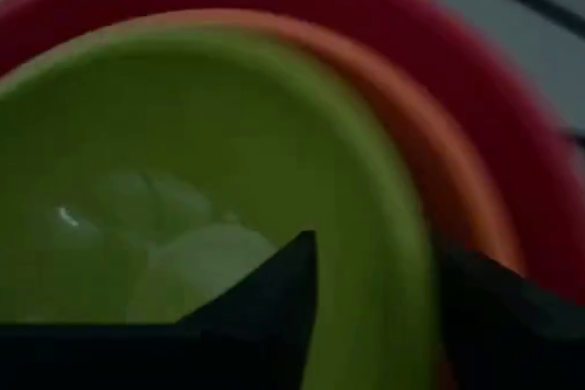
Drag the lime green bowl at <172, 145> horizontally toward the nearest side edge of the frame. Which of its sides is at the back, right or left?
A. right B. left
A

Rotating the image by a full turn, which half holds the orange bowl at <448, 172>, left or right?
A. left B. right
B

